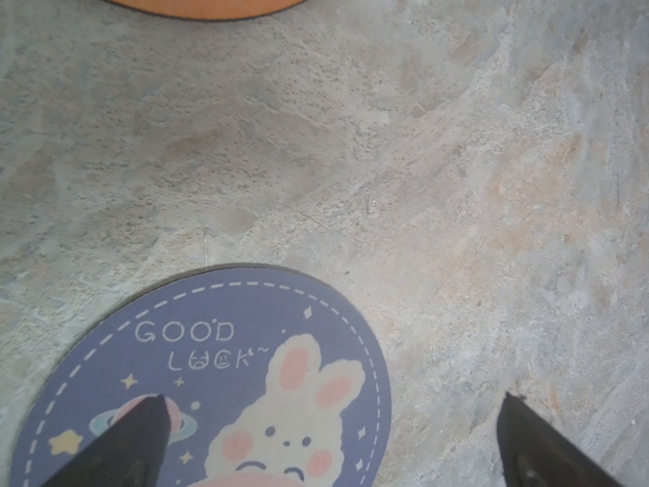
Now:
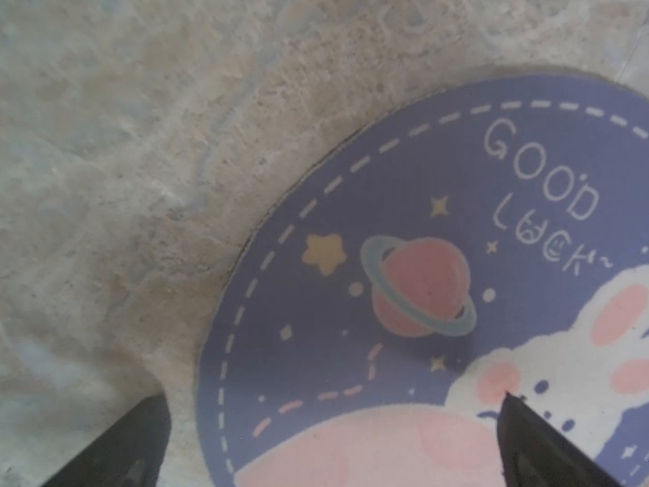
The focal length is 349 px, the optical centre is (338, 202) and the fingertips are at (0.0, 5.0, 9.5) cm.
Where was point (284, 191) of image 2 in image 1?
[20, 425]
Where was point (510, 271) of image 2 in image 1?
[200, 386]
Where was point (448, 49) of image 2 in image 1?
[88, 306]
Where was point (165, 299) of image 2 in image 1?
out of view
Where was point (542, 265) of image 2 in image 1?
[221, 372]
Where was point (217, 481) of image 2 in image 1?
out of view
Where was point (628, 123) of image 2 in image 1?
[224, 283]
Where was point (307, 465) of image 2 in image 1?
out of view
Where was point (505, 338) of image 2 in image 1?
[224, 420]
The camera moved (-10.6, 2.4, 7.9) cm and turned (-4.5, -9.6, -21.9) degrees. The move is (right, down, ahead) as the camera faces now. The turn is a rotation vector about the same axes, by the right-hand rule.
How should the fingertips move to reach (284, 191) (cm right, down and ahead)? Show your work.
Match in image 1: (20, 425)
Lens distortion: small
Corrected for the turn = (20, 425) rotated by (4.5, 9.6, 21.9) degrees = (77, 262)
Parallax in x = 77 - 284 = -207 px
Pixels from centre = 77 - 338 = -261 px
Depth = (focal length · move right - pixels from centre · move ahead) / parallax = (349 · (-10.6) - (-261) · 7.9) / (-207) = (-3699.4 - (-2061.9)) / (-207) = -1637.5 / (-207) = 7.9 cm
Right of the camera = (x - centre x) · depth / focal length = (284 - 338) · 7.9 / 349 = -1.2 cm
Down from the camera = (y - centre y) · depth / focal length = (191 - 202) · 7.9 / 349 = -0.2 cm
From the fingertips = (right, down, depth) - fingertips = (-1.2, -0.2, 7.9) - (0.0, 5.0, 9.5) = (-1.2, -5.2, -1.6) cm
Between the fingers? no
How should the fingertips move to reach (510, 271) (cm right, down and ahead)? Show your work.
Match in image 1: (200, 386)
Lens distortion: small
Corrected for the turn = (200, 386) rotated by (4.5, 9.6, 21.9) degrees = (218, 295)
Parallax in x = 218 - 510 = -292 px
Pixels from centre = 218 - 338 = -120 px
Depth = (focal length · move right - pixels from centre · move ahead) / parallax = (349 · (-10.6) - (-120) · 7.9) / (-292) = (-3699.4 - (-948)) / (-292) = -2751.4 / (-292) = 9.4 cm
Right of the camera ≈ 4.7 cm
Down from the camera ≈ 1.7 cm
From the fingertips = (right, down, depth) - fingertips = (4.7, 1.7, 9.4) - (0.0, 5.0, 9.5) = (4.7, -3.3, -0.1) cm
Between the fingers? no
